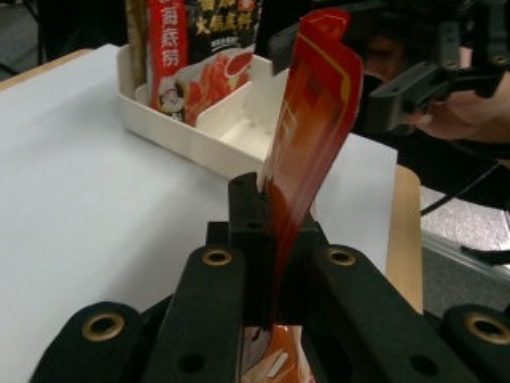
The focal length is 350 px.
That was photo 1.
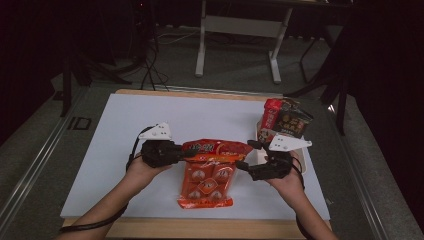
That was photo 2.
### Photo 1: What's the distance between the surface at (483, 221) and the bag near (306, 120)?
1769 millimeters

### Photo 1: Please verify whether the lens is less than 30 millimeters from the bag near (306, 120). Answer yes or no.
no

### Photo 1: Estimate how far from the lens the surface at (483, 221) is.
1554 millimeters

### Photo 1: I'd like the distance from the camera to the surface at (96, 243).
290 millimeters

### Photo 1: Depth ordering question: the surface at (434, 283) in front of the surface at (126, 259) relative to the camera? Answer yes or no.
no

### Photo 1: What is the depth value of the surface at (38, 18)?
1259 millimeters

